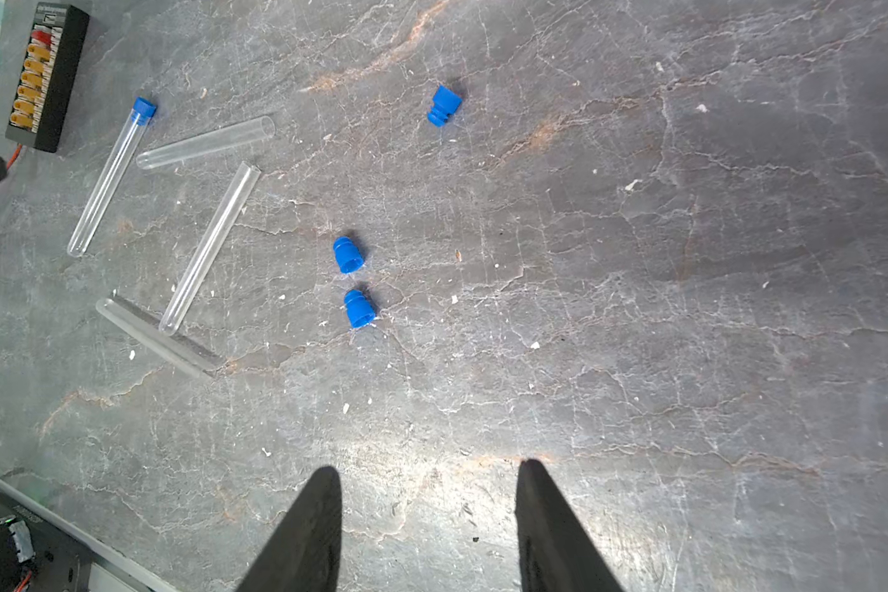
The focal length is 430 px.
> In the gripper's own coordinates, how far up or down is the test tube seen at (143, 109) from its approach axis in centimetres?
2.8 cm up
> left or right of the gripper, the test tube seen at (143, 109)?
left
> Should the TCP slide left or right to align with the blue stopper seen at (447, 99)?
right
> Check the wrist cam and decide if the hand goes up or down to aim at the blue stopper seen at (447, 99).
up
